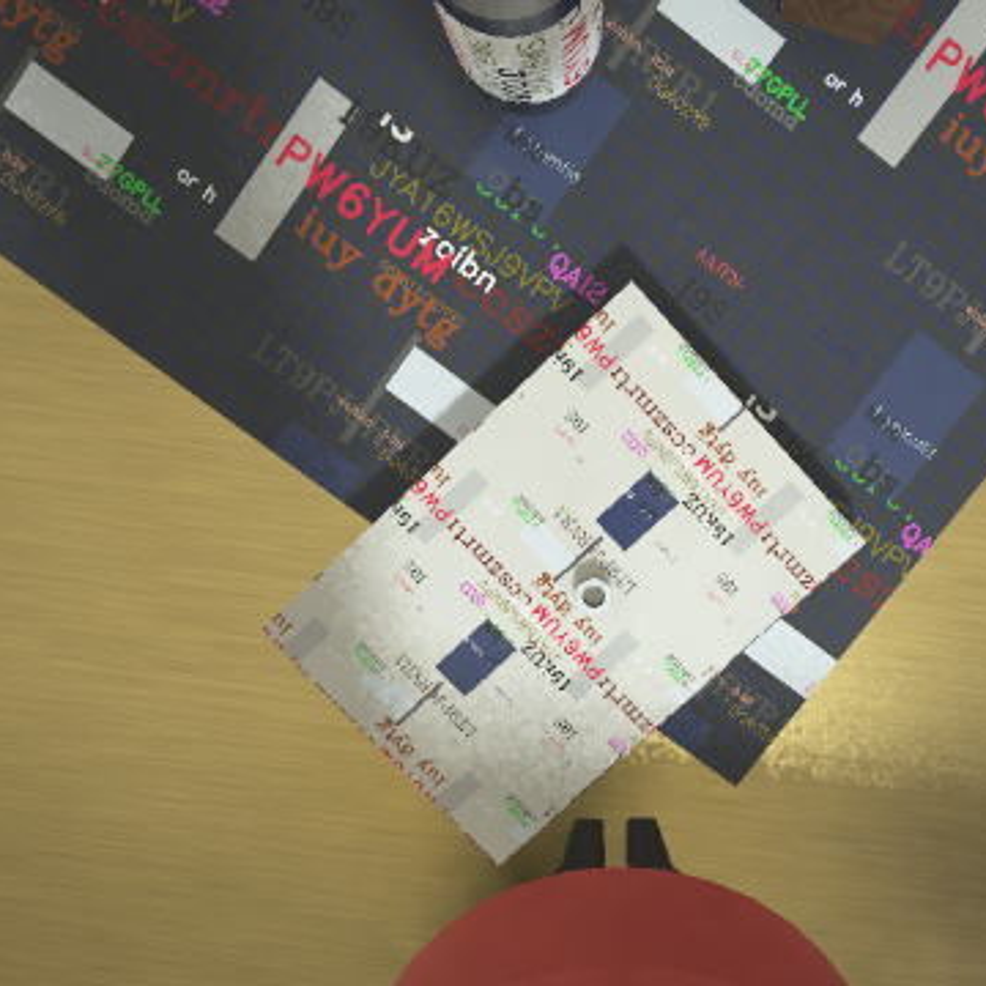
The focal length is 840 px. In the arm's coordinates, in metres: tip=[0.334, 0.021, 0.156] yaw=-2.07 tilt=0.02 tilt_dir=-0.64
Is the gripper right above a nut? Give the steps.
Nut: pixel (592, 606)
Where the gripper would land: (610, 617)
Offset right in the picture ≈ -0.006 m
Offset up in the picture ≈ 0.006 m
Picture right, in the arm's axes = (cos(yaw), sin(yaw)) = (cos(-2.07), sin(-2.07)) = (-0.479, -0.878)
Picture up, in the arm's axes = (-sin(yaw), cos(yaw)) = (0.878, -0.479)
Move = offset right × picture right + offset up × picture up = -0.006 × (-0.479, -0.878) + 0.006 × (0.878, -0.479) = (0.008, 0.002) m
Goal = tip + move = (0.334, 0.021) + (0.008, 0.002) = (0.342, 0.023) m
Distance to move = √(0.008² + 0.002²) = 0.008 m
Lined up (within 0.02 m)? 0.008 < 0.02, so yes
